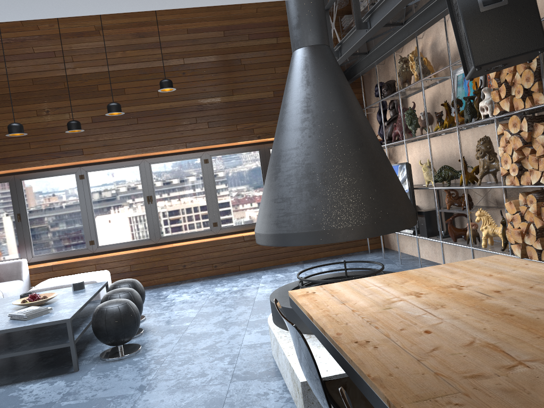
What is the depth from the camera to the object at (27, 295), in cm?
497.2
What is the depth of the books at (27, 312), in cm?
405.4
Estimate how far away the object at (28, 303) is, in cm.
450.8
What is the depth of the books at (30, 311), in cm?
401.0
